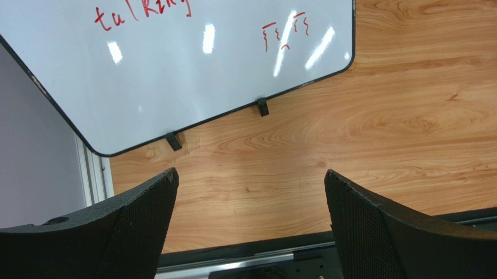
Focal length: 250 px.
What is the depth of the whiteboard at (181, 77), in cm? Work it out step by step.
Actual span ~ 38.3 cm
Edge pixels: (31, 77), (322, 77)
Apparent span = 322 - 31 = 291 px
Depth = focal length * actual span / apparent span = 250 * 38.3 / 291 = 32.9 cm
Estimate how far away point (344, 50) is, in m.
0.387
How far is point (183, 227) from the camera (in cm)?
41.9
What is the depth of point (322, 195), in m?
0.431
